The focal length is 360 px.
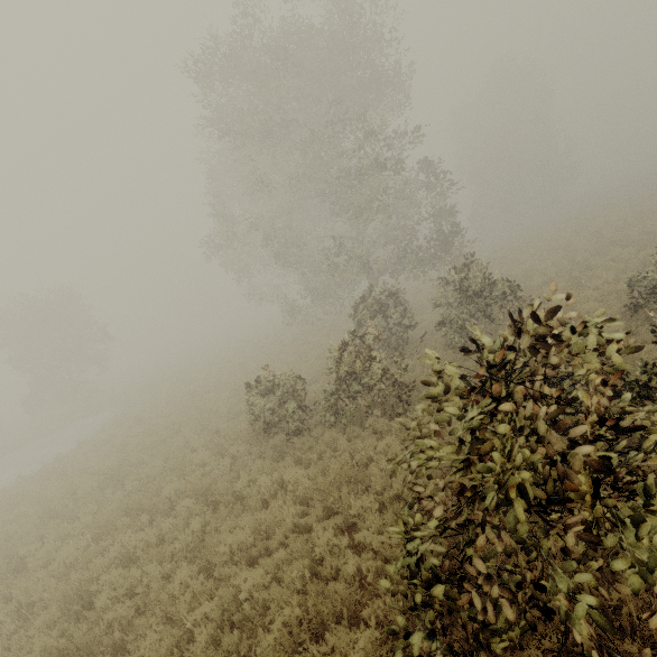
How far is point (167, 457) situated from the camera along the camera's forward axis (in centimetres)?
1376

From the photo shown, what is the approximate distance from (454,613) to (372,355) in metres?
6.99

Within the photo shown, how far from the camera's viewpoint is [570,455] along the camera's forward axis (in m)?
2.84

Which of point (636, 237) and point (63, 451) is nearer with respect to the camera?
point (636, 237)

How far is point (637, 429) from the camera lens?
2.97m

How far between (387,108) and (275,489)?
19588mm

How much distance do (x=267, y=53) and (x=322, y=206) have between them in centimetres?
925

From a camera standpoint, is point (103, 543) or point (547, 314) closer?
point (547, 314)

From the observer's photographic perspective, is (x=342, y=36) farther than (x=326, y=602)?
Yes

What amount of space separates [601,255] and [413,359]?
11.7 meters

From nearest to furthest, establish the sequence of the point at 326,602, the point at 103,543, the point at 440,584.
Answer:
the point at 440,584 → the point at 326,602 → the point at 103,543

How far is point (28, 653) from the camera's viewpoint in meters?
6.68

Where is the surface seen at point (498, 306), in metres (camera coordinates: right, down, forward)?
(6.20, -0.77, 12.89)

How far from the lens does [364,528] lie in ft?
20.4

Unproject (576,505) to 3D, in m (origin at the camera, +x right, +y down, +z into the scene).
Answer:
(2.06, 1.47, 2.89)

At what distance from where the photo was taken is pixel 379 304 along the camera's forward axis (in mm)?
13874

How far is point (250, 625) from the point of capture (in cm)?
565

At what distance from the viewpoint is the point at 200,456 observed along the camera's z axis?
39.5 ft

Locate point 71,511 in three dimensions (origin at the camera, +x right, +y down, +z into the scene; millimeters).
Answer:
(-8464, 6068, 12006)

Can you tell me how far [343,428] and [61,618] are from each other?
7.19 metres

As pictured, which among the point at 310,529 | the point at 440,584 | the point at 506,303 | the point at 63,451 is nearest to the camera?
the point at 440,584

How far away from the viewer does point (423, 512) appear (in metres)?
4.17
